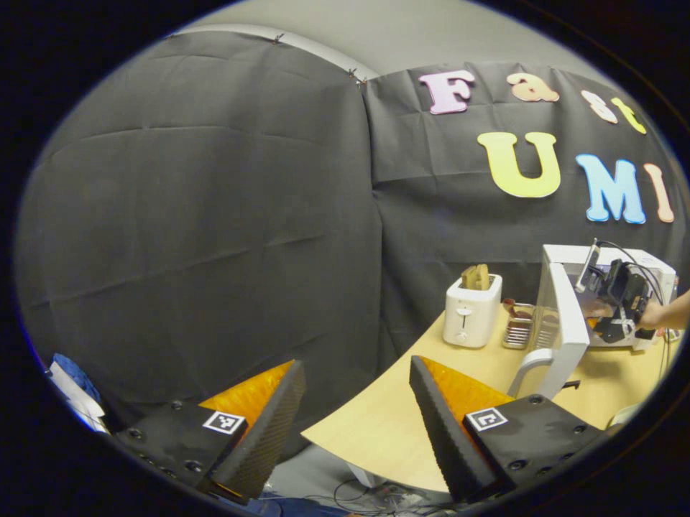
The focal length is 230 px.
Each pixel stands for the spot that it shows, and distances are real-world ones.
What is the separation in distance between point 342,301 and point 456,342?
1.518 feet

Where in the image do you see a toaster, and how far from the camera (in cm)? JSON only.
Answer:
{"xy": [472, 311], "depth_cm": 50.7}

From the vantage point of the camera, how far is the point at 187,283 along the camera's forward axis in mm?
495

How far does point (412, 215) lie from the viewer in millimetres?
982

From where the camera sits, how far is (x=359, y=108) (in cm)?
97.7

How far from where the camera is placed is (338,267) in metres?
0.86

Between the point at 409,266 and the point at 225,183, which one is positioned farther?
the point at 409,266

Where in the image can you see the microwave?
(573,320)

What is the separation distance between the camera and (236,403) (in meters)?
0.08

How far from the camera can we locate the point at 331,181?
2.770 feet

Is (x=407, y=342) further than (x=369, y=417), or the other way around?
(x=407, y=342)

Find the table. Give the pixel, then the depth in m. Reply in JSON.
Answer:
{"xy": [391, 424], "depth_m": 0.307}

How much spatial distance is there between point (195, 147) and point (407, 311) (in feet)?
3.81

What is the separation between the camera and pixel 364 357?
95.0cm

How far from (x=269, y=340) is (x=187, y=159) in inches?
26.13

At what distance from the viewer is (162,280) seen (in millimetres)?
446

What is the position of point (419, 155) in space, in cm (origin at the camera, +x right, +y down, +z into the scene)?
(33.3, -53.9, 91.5)

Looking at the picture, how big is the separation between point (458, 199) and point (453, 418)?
969 mm

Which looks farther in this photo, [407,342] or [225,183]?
[407,342]

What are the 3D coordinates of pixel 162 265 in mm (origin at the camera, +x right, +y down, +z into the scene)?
(-465, 16, 447)
